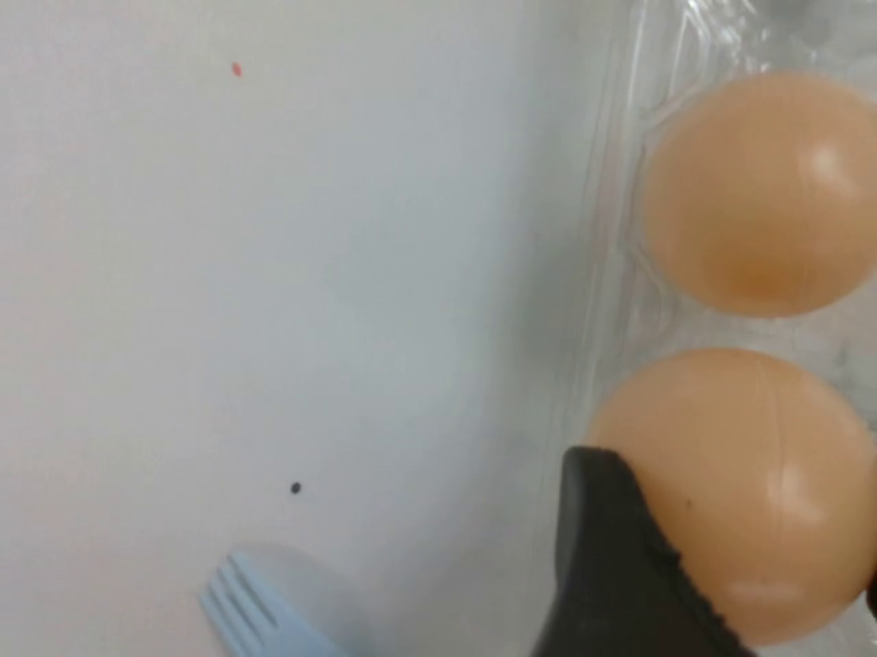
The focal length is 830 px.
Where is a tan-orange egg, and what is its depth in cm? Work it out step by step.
Pixel: (750, 457)
Opposite edges: (670, 359), (852, 600)
Apparent span = √((852 − 670)² + (600 − 359)²) = 302 px
Physical span ≈ 4.4 cm
Distance from the camera = focal length × physical span / apparent span = 830 × 4.4 / 302 = 12.1 cm
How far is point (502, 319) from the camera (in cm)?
20.6
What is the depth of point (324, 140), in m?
0.213
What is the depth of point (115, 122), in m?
0.225
